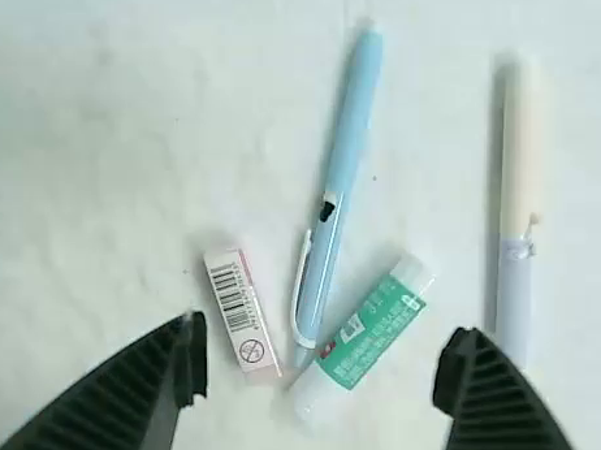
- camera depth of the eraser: 9.9 inches
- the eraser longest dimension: 2.2 inches
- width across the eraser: 0.7 inches
